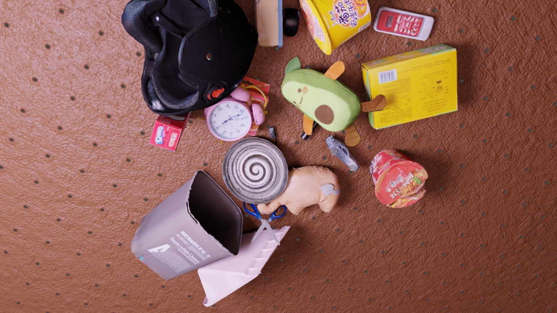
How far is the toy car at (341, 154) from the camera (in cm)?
104.3
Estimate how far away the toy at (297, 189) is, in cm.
107.0
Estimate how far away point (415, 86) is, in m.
0.932
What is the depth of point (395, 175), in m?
0.999
